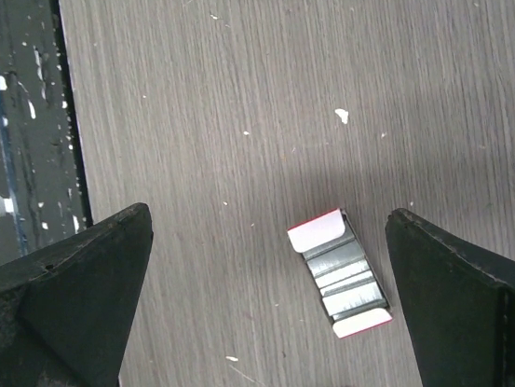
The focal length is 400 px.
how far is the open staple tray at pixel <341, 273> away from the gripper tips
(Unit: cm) 12 cm
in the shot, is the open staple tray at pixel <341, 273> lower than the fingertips yes
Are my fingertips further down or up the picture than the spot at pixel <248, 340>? up
